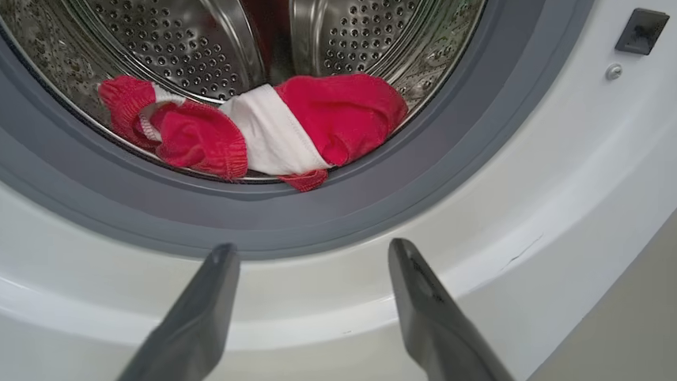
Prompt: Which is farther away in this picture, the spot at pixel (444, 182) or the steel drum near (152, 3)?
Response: The steel drum near (152, 3).

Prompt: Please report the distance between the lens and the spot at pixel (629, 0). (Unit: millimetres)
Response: 186 mm.

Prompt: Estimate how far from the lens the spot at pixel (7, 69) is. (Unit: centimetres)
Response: 19.3 cm.

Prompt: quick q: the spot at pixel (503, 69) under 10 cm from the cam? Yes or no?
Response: No.

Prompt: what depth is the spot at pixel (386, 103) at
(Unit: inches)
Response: 11.1 in.

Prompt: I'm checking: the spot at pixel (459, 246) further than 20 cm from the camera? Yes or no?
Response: Yes.

